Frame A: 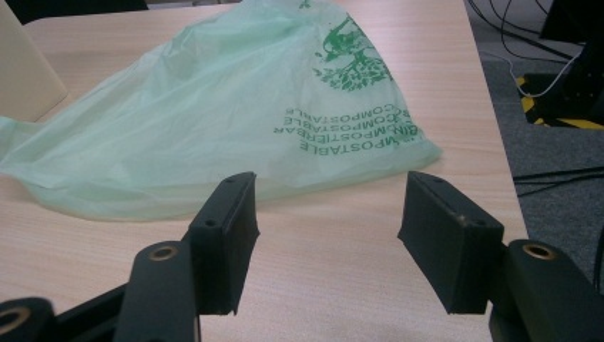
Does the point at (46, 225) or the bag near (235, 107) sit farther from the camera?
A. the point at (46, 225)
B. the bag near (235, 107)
B
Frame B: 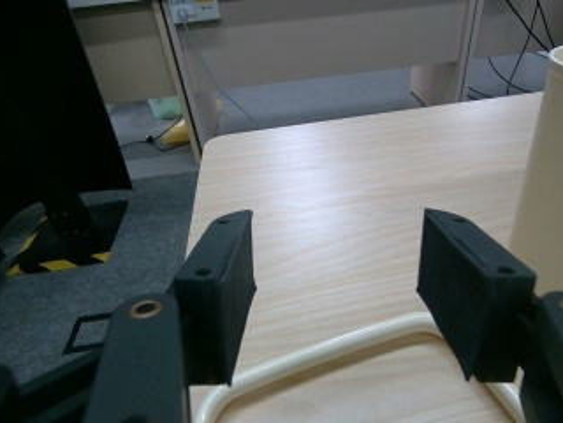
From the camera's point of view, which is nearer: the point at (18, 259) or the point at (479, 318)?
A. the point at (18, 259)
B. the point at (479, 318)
B
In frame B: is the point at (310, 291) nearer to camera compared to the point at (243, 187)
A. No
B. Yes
B
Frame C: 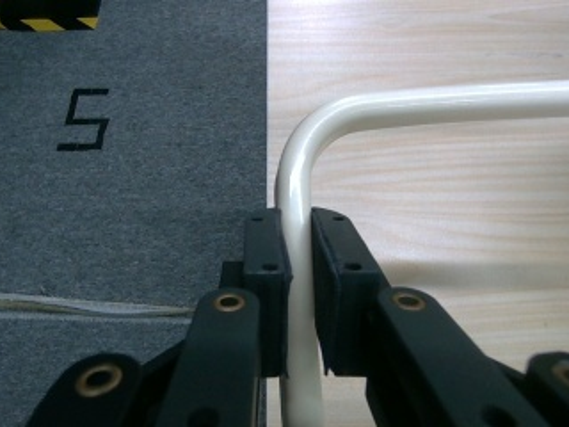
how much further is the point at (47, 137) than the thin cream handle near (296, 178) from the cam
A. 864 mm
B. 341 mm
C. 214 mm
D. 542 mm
A
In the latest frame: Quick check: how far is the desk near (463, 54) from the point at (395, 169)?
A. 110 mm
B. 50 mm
A
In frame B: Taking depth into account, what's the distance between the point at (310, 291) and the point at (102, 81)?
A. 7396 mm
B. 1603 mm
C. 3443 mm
B
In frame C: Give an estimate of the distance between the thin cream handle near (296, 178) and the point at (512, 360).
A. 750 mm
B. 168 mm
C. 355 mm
B
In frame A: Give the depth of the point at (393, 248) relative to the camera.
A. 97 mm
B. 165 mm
B
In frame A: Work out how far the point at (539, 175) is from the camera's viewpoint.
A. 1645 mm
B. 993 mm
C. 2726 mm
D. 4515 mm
B
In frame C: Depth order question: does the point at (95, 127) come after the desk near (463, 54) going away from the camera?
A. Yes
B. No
A
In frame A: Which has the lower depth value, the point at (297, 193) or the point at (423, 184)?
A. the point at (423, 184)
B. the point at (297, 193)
A
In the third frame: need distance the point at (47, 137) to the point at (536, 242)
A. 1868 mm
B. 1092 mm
B
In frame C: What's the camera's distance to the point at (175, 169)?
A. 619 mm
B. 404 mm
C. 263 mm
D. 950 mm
D
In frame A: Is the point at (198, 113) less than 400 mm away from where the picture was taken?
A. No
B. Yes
B
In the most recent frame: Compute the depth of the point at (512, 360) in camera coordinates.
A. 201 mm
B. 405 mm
A
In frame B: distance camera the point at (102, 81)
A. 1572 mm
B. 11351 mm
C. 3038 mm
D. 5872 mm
A
